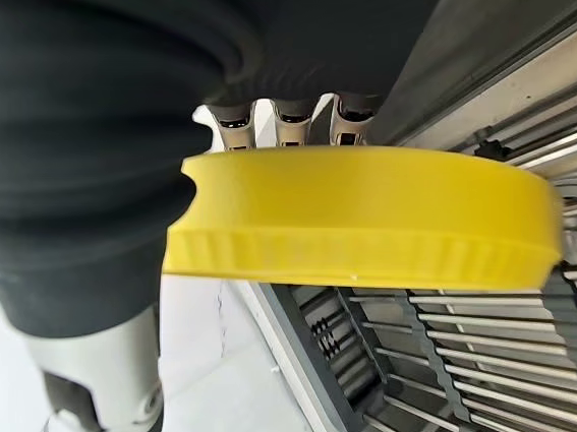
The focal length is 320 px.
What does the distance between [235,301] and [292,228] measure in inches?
15.02

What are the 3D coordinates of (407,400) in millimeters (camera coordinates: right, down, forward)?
(127, 198, 342)

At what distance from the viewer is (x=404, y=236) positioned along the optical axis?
108mm

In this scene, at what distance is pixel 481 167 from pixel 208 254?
0.103 meters

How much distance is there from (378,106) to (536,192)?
0.064m

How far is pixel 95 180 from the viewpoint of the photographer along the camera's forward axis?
1.70 inches

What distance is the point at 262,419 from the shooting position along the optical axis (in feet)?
1.507

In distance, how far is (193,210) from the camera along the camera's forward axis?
4.82 inches

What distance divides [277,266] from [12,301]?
0.081 m

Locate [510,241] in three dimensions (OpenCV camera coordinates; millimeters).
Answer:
(77, 9, 115)

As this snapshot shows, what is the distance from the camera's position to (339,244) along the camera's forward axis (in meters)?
0.109

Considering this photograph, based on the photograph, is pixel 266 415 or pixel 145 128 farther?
pixel 266 415

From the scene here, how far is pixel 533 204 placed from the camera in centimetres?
11.8

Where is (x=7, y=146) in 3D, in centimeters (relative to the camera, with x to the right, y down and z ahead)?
(-3.4, -0.8, 3.8)

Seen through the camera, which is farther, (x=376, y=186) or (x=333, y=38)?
(x=376, y=186)

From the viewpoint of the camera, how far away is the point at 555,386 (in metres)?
0.215

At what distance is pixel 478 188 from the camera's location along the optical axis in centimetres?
10.6

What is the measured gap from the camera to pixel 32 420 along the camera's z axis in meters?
0.368

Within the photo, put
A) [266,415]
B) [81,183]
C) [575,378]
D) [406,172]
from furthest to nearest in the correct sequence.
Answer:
[266,415]
[575,378]
[406,172]
[81,183]

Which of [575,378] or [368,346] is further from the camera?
[368,346]

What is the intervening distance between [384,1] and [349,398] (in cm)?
38.4

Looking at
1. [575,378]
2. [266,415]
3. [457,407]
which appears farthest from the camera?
[266,415]

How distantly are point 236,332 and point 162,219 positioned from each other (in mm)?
443
